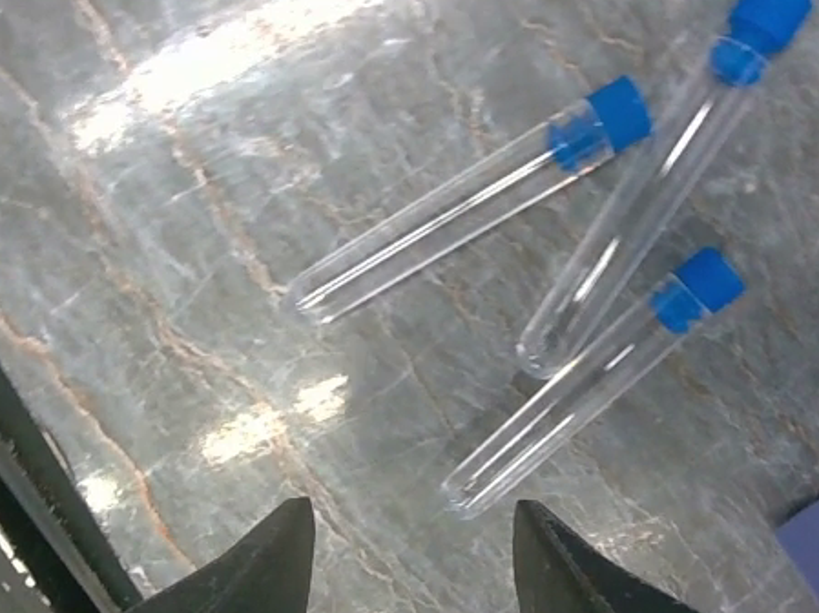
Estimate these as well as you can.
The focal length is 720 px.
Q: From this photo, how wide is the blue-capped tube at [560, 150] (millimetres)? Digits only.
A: 13
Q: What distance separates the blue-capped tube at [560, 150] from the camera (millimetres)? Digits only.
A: 143
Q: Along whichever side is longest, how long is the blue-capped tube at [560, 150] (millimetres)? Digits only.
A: 86
